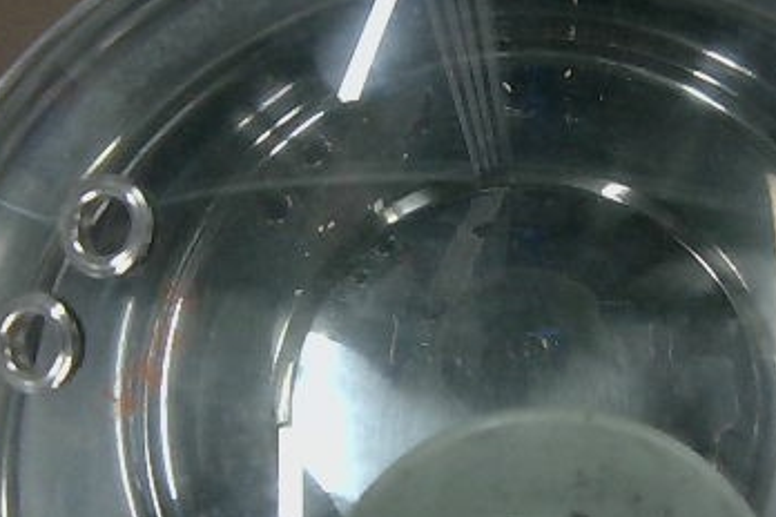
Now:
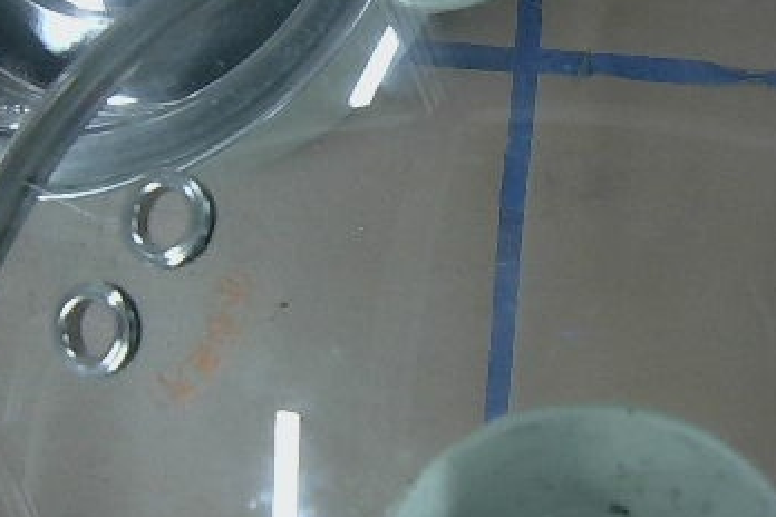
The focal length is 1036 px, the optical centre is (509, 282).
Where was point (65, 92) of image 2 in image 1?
moved
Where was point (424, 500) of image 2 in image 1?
moved
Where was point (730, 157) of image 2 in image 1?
out of view
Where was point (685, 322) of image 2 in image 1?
out of view
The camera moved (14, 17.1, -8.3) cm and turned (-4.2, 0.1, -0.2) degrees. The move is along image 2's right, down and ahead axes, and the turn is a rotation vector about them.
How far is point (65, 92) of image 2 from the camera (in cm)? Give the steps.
In image 1: it moved, so can't triangulate
Depth ≈ 17.7 cm
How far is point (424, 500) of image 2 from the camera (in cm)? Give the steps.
In image 1: it moved, so can't triangulate
Depth ≈ 15.0 cm
